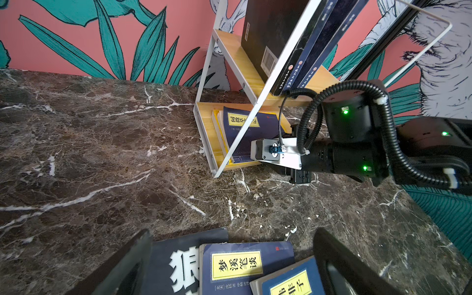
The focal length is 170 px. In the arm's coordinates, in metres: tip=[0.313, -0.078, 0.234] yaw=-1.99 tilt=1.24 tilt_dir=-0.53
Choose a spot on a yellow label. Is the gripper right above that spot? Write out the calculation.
Yellow label: at (236, 264)
Where the gripper would land: (184, 282)
Gap right in the picture ≈ 0.078 m
Gap up in the picture ≈ 0.022 m
Picture right, in the arm's axes = (cos(yaw), sin(yaw)) = (cos(-1.99), sin(-1.99)) = (-0.407, -0.913)
Picture up, in the arm's axes = (-sin(yaw), cos(yaw)) = (0.913, -0.407)
Move = gap right × picture right + gap up × picture up = 0.078 × (-0.407, -0.913) + 0.022 × (0.913, -0.407) = (-0.012, -0.080) m
Goal = tip + move = (0.313, -0.078) + (-0.012, -0.080) = (0.301, -0.158) m
Distance to move = √((-0.012)² + (-0.080)²) = 0.081 m
Lined up (within 0.02 m)? 0.081 ≥ 0.02, so no
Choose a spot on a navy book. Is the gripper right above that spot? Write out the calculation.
Navy book: at (338, 29)
Where the gripper would land: (184, 282)
Gap right in the picture ≈ 0.106 m
Gap up in the picture ≈ 0.192 m
Picture right, in the arm's axes = (cos(yaw), sin(yaw)) = (cos(-1.99), sin(-1.99)) = (-0.407, -0.913)
Picture up, in the arm's axes = (-sin(yaw), cos(yaw)) = (0.913, -0.407)
Move = gap right × picture right + gap up × picture up = 0.106 × (-0.407, -0.913) + 0.192 × (0.913, -0.407) = (0.132, -0.175) m
Goal = tip + move = (0.313, -0.078) + (0.132, -0.175) = (0.445, -0.253) m
Distance to move = √(0.132² + (-0.175)²) = 0.219 m
Lined up (within 0.02 m)? 0.219 ≥ 0.02, so no
